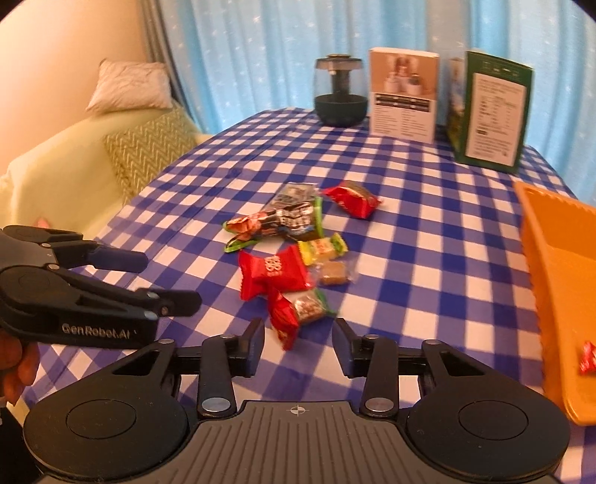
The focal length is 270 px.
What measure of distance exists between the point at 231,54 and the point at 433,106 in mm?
955

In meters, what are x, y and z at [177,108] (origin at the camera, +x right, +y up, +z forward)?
(-0.589, 0.738, 1.149)

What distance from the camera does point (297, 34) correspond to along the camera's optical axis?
2.368 ft

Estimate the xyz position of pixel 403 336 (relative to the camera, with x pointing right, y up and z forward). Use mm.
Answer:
(85, -62, 206)

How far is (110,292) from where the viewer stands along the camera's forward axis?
0.393 feet

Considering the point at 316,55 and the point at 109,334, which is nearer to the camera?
the point at 109,334

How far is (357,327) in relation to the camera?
0.218m

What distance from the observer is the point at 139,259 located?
8.24 inches

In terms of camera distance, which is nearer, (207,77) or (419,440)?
(419,440)

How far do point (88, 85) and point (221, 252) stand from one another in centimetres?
144.9

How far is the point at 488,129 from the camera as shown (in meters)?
0.343

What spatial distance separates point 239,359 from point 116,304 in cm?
7.1

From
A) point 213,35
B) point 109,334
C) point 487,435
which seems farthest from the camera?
point 213,35

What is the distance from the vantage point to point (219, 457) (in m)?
0.041

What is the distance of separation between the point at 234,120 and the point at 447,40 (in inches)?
39.57

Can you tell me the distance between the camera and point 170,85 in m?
1.141

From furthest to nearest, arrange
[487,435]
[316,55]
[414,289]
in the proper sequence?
[316,55]
[414,289]
[487,435]

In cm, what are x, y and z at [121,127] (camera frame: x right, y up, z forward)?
(-79.8, 59.6, 98.8)

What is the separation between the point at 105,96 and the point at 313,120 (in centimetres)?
105.5

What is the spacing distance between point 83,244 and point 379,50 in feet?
1.794

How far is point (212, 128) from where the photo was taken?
1.287 meters

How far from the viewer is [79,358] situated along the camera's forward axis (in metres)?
0.208
